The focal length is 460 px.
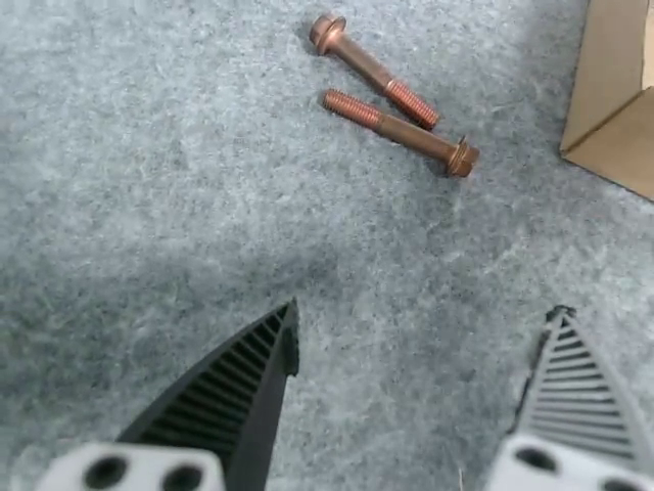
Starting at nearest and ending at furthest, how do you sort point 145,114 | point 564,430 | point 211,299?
point 564,430 < point 211,299 < point 145,114

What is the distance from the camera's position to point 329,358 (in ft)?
0.574

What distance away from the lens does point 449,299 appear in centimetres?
19.4

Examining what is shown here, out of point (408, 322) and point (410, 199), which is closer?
point (408, 322)

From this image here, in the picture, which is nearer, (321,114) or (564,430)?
(564,430)

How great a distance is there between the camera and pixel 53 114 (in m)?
0.190

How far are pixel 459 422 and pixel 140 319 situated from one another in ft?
0.408

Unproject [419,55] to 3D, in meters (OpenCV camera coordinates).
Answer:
(0.049, -0.099, 0.243)

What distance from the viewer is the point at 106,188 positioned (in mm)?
183

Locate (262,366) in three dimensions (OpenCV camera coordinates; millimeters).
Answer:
(-14, 27, 102)

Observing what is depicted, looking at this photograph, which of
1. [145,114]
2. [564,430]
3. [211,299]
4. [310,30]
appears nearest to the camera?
[564,430]

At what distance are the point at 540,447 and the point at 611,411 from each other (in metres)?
0.022

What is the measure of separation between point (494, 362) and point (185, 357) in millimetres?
120

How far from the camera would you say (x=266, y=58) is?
222 mm

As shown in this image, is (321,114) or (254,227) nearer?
(254,227)

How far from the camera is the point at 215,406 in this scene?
0.286ft

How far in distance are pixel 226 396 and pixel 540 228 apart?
0.178m

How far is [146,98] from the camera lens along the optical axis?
201mm

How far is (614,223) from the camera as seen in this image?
8.89 inches

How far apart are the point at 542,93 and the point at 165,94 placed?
7.62 inches

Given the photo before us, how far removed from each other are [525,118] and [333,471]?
0.635 ft

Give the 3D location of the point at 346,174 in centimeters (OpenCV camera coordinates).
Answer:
(0.9, -3.1, 20.7)

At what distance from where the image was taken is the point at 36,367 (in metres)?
0.155
